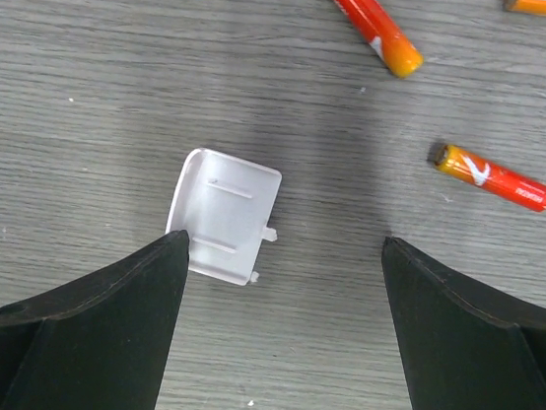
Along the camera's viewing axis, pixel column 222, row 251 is 15.3 centimeters out.
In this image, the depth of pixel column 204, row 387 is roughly 17.4 centimeters.
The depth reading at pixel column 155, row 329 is 11.8 centimeters.
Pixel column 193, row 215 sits 15.0 centimeters from the camera.
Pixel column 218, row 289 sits 16.0 centimeters from the camera.
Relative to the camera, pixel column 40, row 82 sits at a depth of 14.3 centimeters.
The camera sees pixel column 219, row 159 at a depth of 14.4 centimeters.
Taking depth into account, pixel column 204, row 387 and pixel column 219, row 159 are 10.3 centimeters apart.
